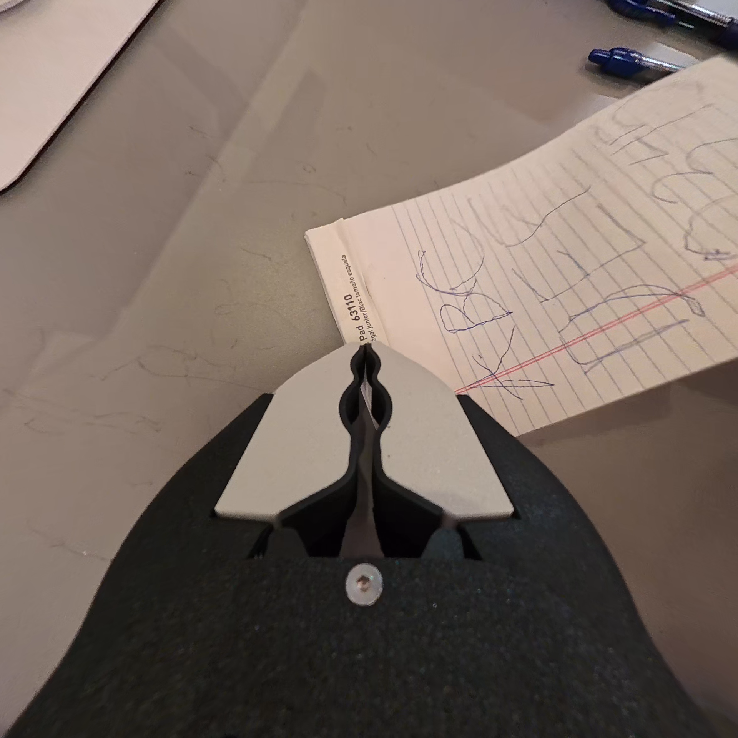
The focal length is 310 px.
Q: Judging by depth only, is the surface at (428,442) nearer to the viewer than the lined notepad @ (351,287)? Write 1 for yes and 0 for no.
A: 1
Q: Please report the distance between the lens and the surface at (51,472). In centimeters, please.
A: 12.8 cm.
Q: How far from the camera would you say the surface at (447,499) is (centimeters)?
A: 6.6 cm.
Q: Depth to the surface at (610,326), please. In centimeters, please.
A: 15.7 cm.
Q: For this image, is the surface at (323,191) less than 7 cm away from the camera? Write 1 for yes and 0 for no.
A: 0
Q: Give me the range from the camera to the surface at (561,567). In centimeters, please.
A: 5.5 cm.
